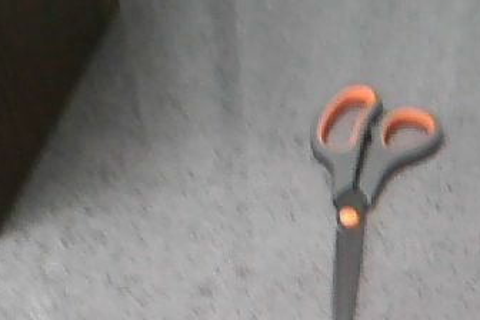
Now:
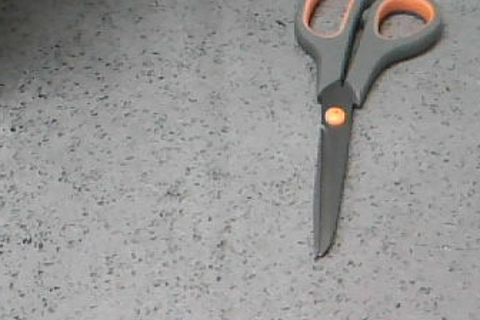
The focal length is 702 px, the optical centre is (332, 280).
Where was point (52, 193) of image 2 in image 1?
[98, 296]
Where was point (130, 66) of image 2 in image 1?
[167, 183]
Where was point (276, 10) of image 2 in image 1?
[294, 129]
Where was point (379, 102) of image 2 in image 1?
[388, 202]
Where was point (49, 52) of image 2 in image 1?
[95, 175]
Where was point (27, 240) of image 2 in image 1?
out of view
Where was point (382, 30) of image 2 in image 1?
[388, 141]
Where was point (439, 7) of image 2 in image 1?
[439, 119]
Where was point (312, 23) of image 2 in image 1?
[326, 139]
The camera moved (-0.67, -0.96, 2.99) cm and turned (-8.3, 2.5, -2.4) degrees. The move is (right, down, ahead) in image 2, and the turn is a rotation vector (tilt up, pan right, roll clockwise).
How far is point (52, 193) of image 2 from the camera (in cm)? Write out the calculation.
In image 1: (98, 296)
Lens distortion: small
With the camera's turn undone = (98, 296) rotated by (8.3, -2.5, 2.4) degrees = (63, 183)
Parallax in x = 63 - 52 = 11 px
Pixels from centre = 63 - 332 = -269 px
Depth = (focal length × move right - pixels from centre × move ahead) / parallax = (702 × (-0.67) - (-269) × 2.99) / 11 = (-470.34 - (-804.31)) / 11 = 333.97 / 11 = 30.4 cm
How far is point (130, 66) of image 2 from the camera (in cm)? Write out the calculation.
In image 1: (167, 183)
Lens distortion: small
With the camera's turn undone = (167, 183) rotated by (8.3, -2.5, 2.4) degrees = (135, 67)
Parallax in x = 135 - 130 = 5 px, too small to triangulate
Depth ≈ 35.9 cm
